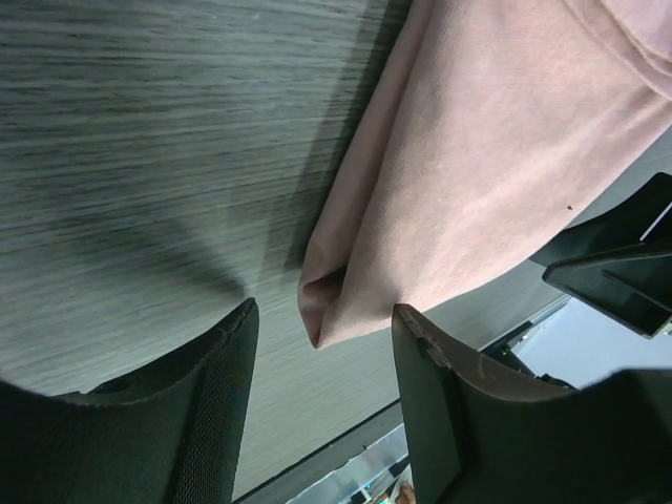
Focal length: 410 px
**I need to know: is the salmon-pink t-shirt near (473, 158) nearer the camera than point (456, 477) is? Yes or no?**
no

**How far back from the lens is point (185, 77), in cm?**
8.5

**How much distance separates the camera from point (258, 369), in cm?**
20.0

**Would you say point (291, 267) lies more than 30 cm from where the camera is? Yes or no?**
no

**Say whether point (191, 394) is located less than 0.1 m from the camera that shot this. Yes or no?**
yes

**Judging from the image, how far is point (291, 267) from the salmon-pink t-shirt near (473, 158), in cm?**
7.5

